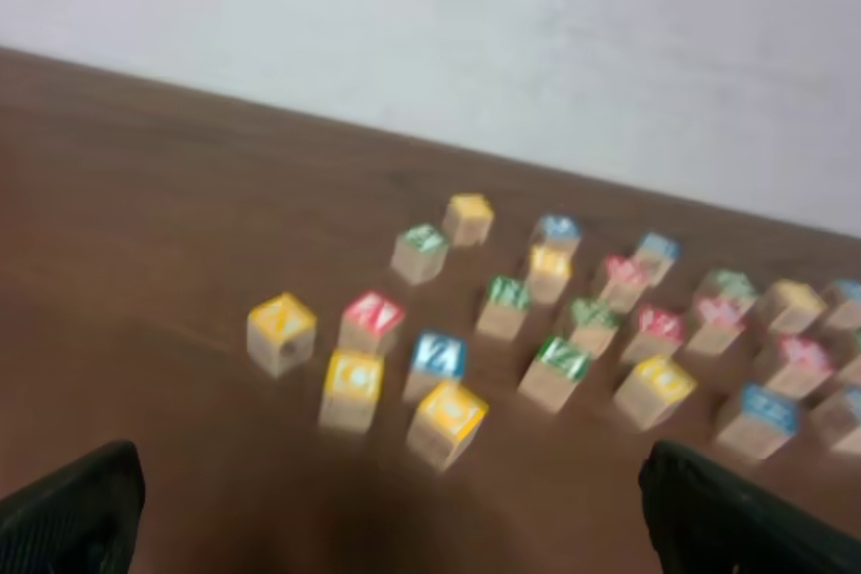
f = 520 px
With respect to the gripper, is the yellow-faced cube at pixel 467,222 located on the left or on the right?
A) left
B) right

B) right

How far laterally do the gripper fingers have to travel to be aligned with the block at pixel 279,321?
A) 6.4cm to the right
B) 6.4cm to the left

B) 6.4cm to the left

how far till the fingertips are even with the block at pixel 279,321
A) 19.7cm
B) 12.8cm
C) 8.4cm

A) 19.7cm

Project the fingertip-to-yellow-faced cube at pixel 467,222 vector onto the approach axis: how long is it?
A) 74.2cm
B) 15.8cm
C) 34.2cm
D) 160.8cm

C) 34.2cm

